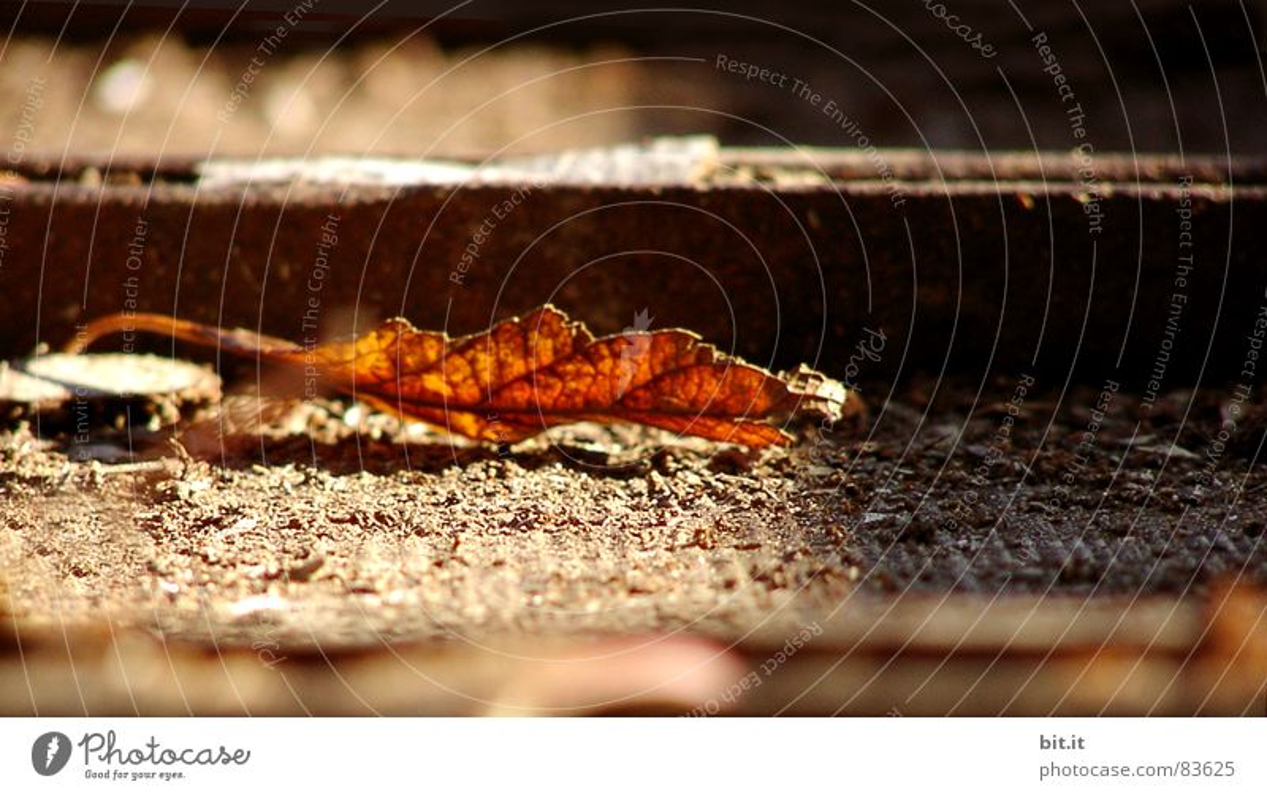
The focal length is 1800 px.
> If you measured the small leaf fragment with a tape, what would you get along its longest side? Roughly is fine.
80 millimetres.
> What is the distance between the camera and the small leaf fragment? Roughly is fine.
188 millimetres.
